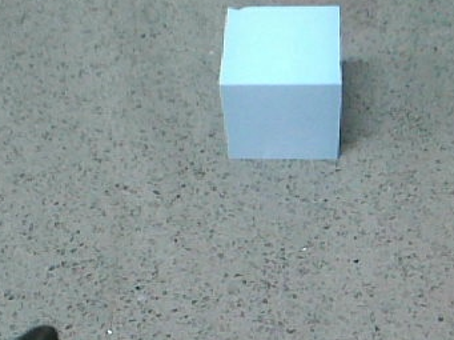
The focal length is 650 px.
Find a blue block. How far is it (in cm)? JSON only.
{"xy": [280, 67], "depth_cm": 33.0}
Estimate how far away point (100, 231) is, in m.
0.342
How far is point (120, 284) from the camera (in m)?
0.323
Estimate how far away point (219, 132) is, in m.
0.382
